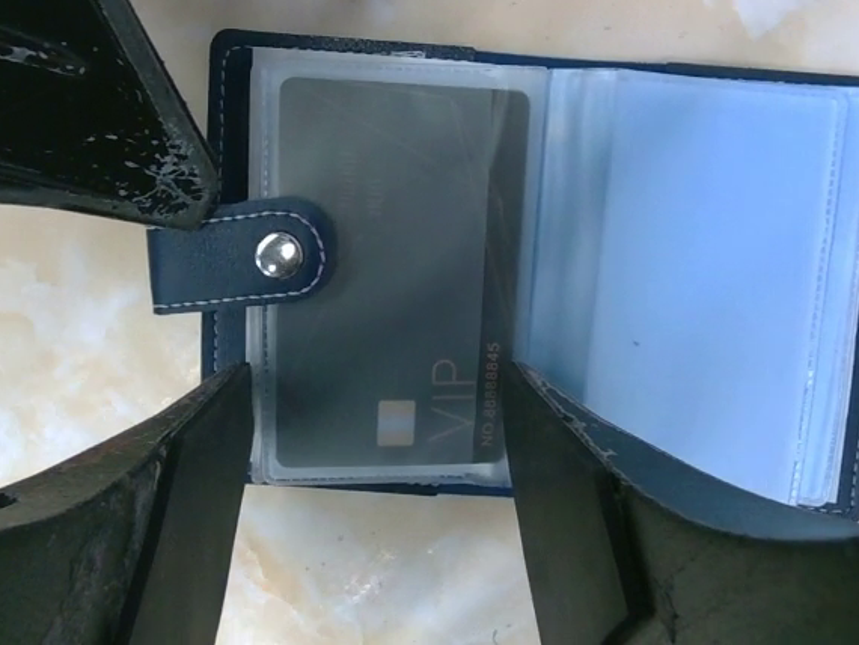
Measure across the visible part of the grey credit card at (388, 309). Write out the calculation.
True size ≈ 8.6 cm
Endpoints: (380, 466), (401, 84)
Size in pixels = √((401 - 380)² + (466 - 84)²) = 383 px
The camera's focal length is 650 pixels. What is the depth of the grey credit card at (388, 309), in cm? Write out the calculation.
Depth = focal length · true size / size in pixels = 650 · 8.6 / 383 = 14.6 cm
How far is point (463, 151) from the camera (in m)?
0.145
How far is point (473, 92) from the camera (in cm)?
14.4
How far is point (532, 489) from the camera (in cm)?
11.6
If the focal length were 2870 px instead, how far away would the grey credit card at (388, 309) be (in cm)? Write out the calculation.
Depth = focal length · true size / size in pixels = 2870 · 8.6 / 383 = 64.4 cm
